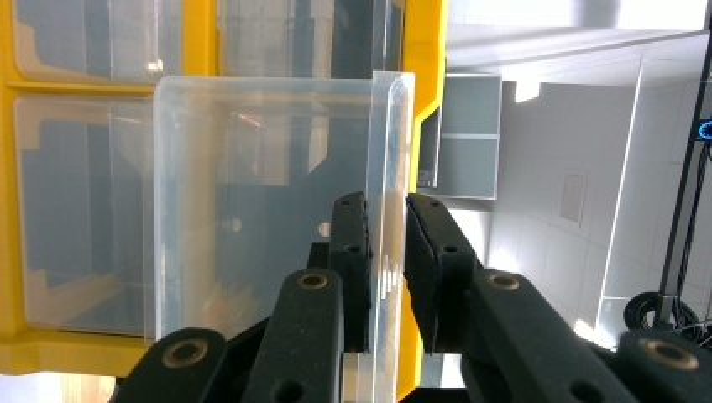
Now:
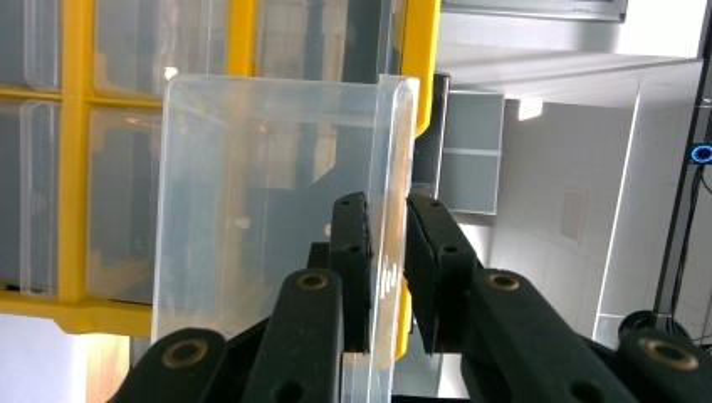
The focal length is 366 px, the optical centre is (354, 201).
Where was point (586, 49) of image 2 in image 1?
[587, 25]
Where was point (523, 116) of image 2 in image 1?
[520, 98]
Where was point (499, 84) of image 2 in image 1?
[496, 65]
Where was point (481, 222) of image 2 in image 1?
[480, 207]
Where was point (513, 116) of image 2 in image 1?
[510, 98]
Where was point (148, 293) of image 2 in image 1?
[110, 318]
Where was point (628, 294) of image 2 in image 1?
[633, 276]
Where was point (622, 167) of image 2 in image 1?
[623, 146]
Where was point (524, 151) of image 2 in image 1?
[523, 134]
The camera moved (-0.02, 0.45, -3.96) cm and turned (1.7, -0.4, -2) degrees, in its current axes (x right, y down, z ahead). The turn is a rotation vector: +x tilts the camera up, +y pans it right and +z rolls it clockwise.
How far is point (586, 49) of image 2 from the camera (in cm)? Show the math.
In image 1: (587, 25)
Lens distortion: small
Without the rotation = (587, 25) rotated by (-1.7, 0.4, 2) degrees = (593, 46)
Disparity in x = 593 - 586 = 7 px, too small to triangulate
Depth by eye ≈ 134.0 cm
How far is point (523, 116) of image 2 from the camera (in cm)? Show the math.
In image 1: (520, 98)
Lens distortion: small
Without the rotation = (520, 98) rotated by (-1.7, 0.4, 2) degrees = (525, 115)
Disparity in x = 525 - 523 = 2 px, too small to triangulate
Depth by eye ≈ 235.4 cm
